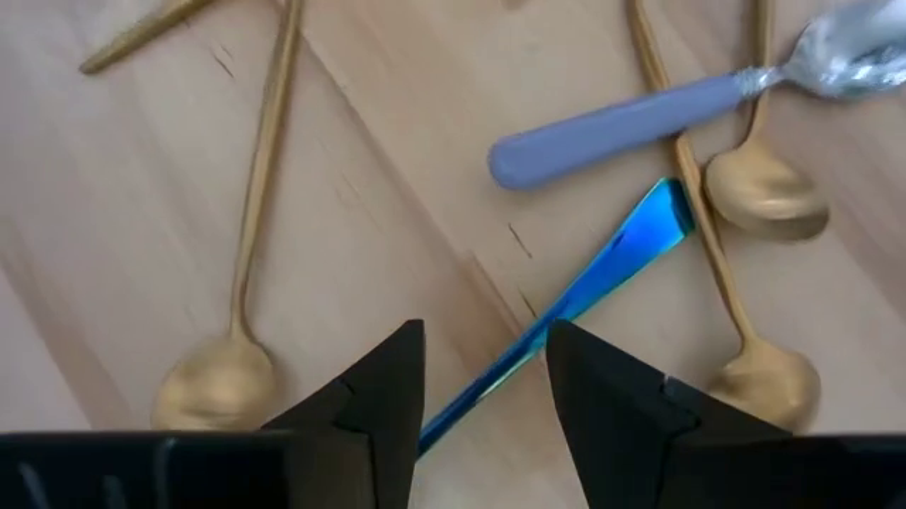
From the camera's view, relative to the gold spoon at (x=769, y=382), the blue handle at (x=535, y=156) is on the left.
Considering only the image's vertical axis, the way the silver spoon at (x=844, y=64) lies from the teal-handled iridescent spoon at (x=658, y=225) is up.
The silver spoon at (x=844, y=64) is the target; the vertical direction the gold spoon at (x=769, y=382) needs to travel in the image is up.
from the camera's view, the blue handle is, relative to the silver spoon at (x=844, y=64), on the left.
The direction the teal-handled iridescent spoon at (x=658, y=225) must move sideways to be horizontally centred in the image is left.
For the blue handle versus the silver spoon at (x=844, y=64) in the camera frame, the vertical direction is down.
